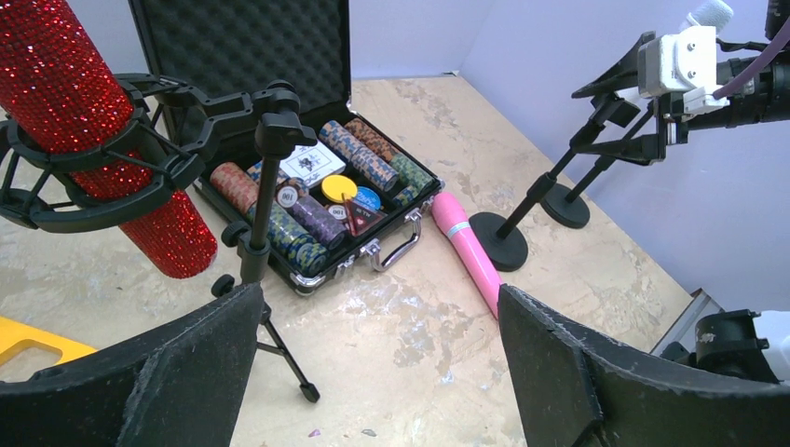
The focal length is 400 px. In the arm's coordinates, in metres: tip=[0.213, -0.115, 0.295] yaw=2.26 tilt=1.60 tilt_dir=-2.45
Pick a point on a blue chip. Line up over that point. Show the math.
Blue chip: pixel (366, 197)
Going straight down, the gripper lands: below the picture
Gap right in the picture: about 0.054 m
Gap up in the picture: about 0.343 m
Picture right, in the arm's axes = (cos(yaw), sin(yaw)) = (cos(2.26), sin(2.26)) = (-0.636, 0.772)
Picture up, in the arm's axes = (-sin(yaw), cos(yaw)) = (-0.772, -0.636)
Move = gap right * picture right + gap up * picture up = 0.054 * (-0.636, 0.772) + 0.343 * (-0.772, -0.636) = (-0.299, -0.176) m
Target = tip + move = (0.213, -0.115) + (-0.299, -0.176) = (-0.086, -0.291) m
Distance to move = sqrt((-0.299)^2 + (-0.176)^2) = 0.347 m
Lined up to begin with (within 0.02 m)? 0.347 >= 0.02, so no
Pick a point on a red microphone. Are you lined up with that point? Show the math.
Red microphone: pixel (64, 100)
Going straight down, the gripper lands: below the picture
Gap right in the picture: about -0.127 m
Gap up in the picture: about 0.052 m
Picture right, in the arm's axes = (cos(yaw), sin(yaw)) = (cos(2.26), sin(2.26)) = (-0.636, 0.772)
Picture up, in the arm's axes = (-sin(yaw), cos(yaw)) = (-0.772, -0.636)
Move = gap right * picture right + gap up * picture up = -0.127 * (-0.636, 0.772) + 0.052 * (-0.772, -0.636) = (0.041, -0.131) m
Target = tip + move = (0.213, -0.115) + (0.041, -0.131) = (0.254, -0.246) m
Distance to move = sqrt(0.041^2 + (-0.131)^2) = 0.137 m
Lined up (within 0.02 m)? 0.137 >= 0.02, so no
